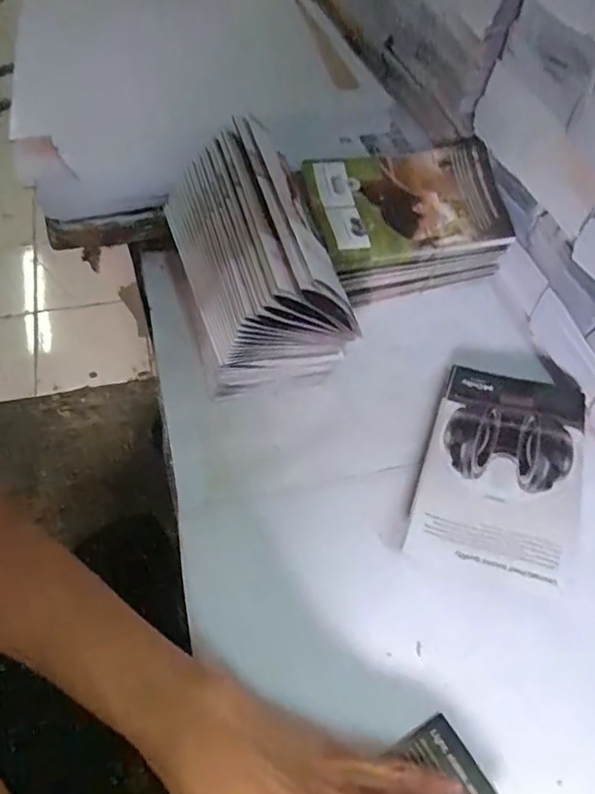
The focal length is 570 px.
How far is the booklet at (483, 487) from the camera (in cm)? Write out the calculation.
Opposite edges: (540, 354), (542, 591)
Physical span ≈ 17.5 cm
Span in pixels = sqrt((542 - 540)^2 + (591 - 354)^2) = 237 px
Distance from the camera = focal length * physical span / span in pixels = 570 * 17.5 / 237 = 42.1 cm
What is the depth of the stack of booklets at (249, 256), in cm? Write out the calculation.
Opposite edges: (229, 122), (323, 373)
Physical span ≈ 21.6 cm
Span in pixels = sqrt((323 - 229)^2 + (373 - 122)^2) = 268 px
Distance from the camera = focal length * physical span / span in pixels = 570 * 21.6 / 268 = 45.9 cm
